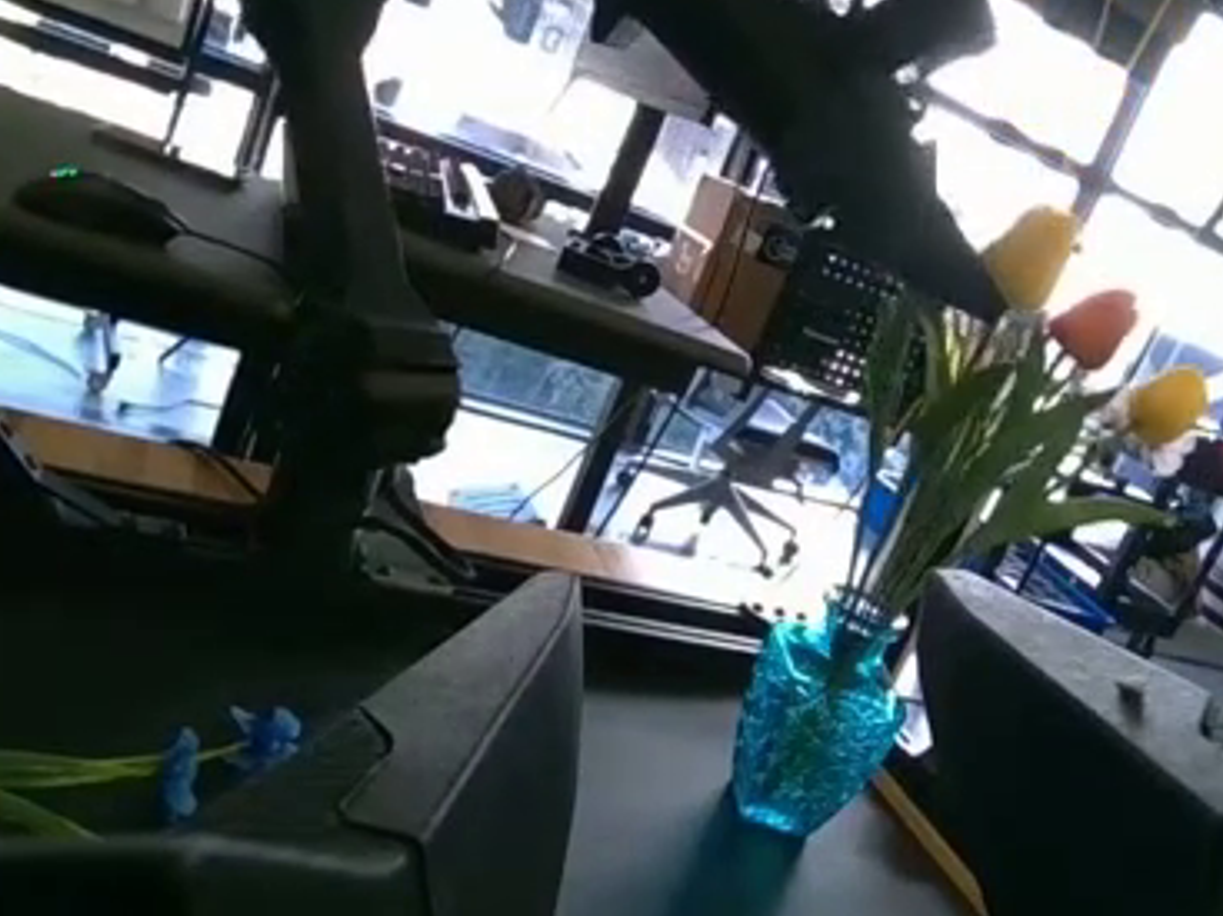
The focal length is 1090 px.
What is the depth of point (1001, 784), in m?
0.086
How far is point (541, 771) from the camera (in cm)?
8.5
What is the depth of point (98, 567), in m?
0.551
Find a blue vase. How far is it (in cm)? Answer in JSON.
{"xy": [824, 711], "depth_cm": 54.6}
